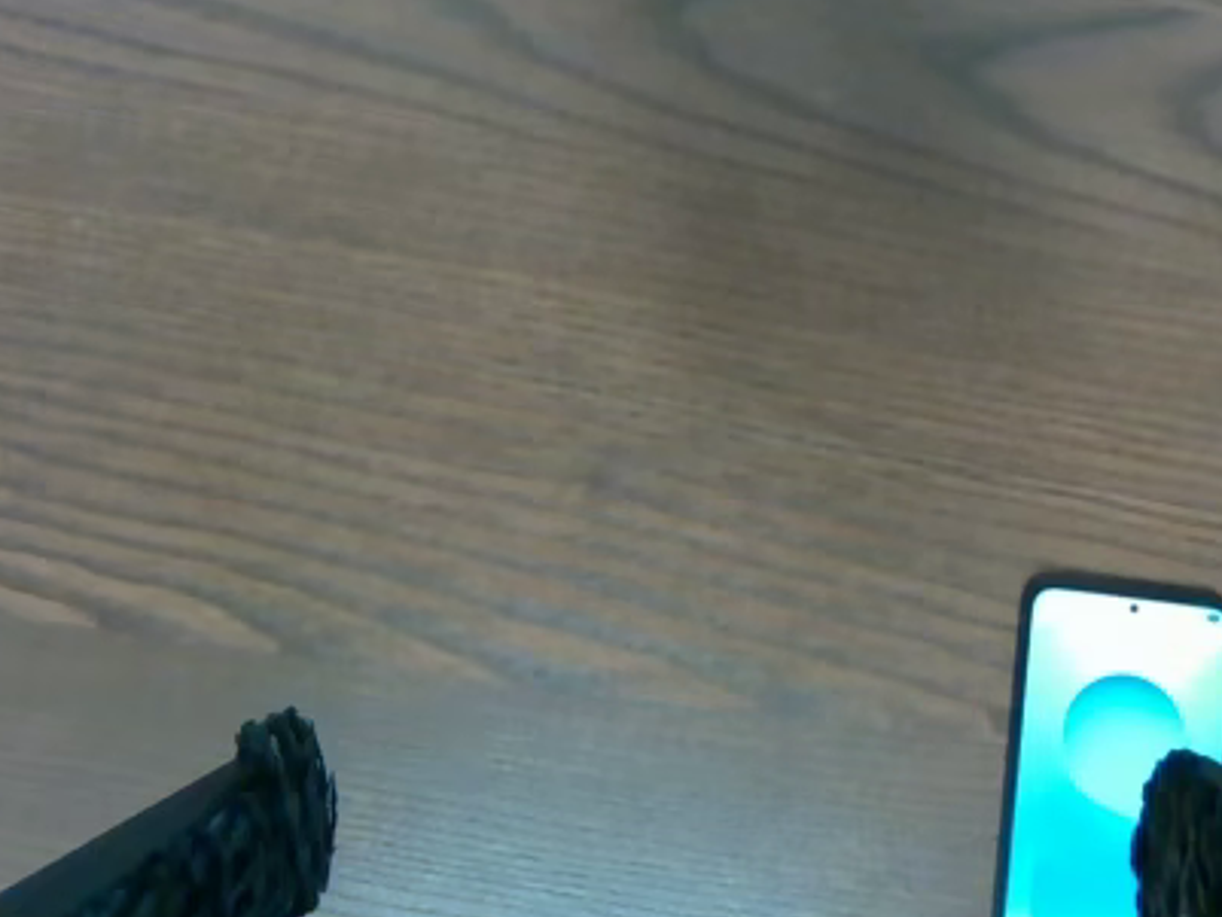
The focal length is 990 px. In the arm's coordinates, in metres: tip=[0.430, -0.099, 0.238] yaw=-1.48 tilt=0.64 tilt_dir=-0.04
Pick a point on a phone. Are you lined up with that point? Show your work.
Phone: at (1126, 665)
Spot straight below the gripper: (661, 686)
Error right in the image ≈ 0.160 m
Error up in the image ≈ 0.008 m
Image right, in the arm's axes = (cos(yaw), sin(yaw)) = (cos(-1.48), sin(-1.48)) = (0.091, -0.996)
Image up, in the arm's axes = (-sin(yaw), cos(yaw)) = (0.996, 0.091)
Move = error right × image right + error up × image up = 0.160 × (0.091, -0.996) + 0.008 × (0.996, 0.091) = (0.023, -0.159) m
Target = tip + move = (0.430, -0.099) + (0.023, -0.159) = (0.453, -0.258) m
Length of the move = √(0.023² + (-0.159)²) = 0.161 m
Lined up (within 0.02 m)? 0.161 ≥ 0.02, so no
